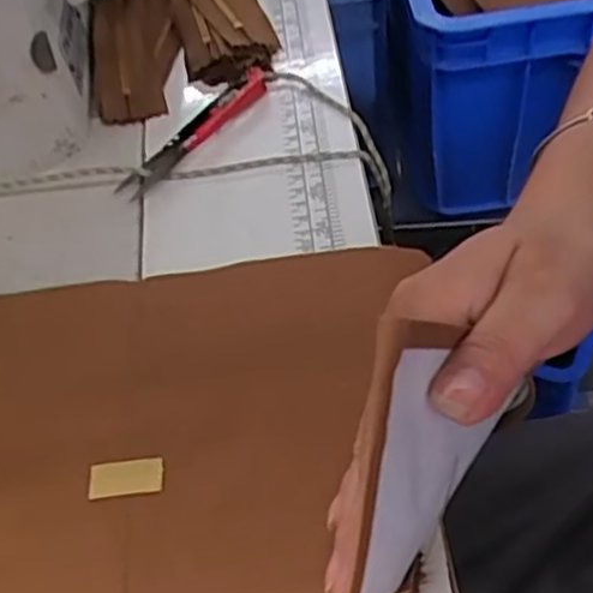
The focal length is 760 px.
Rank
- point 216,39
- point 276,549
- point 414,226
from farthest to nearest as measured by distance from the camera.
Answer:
1. point 414,226
2. point 216,39
3. point 276,549

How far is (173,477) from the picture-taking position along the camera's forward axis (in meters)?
0.287

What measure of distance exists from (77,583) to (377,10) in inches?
20.12

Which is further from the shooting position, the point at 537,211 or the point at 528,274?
the point at 537,211

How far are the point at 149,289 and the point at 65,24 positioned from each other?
6.62 inches

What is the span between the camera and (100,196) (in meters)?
0.404

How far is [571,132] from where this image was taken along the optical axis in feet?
1.076

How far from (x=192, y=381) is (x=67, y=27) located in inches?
8.96

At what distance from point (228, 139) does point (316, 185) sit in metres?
0.056

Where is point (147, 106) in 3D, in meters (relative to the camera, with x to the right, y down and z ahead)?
(-0.085, -0.107, 0.470)

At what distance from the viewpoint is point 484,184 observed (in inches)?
27.73

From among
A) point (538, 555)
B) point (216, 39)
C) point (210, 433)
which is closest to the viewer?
point (210, 433)

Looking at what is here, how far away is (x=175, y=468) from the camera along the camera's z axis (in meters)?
0.290

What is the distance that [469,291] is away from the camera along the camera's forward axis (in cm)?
23.8

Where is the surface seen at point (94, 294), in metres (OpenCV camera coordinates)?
(-0.090, 0.001, 0.354)

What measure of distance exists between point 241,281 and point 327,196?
2.60 inches

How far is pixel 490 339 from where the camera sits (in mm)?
224

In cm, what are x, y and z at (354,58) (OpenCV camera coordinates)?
(5.0, -19.4, 67.0)

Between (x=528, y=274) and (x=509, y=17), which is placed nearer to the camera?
(x=528, y=274)

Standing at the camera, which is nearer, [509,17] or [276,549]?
[276,549]

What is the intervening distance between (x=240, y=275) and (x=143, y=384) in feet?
0.225

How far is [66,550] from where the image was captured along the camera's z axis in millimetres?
272

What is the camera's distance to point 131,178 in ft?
1.317
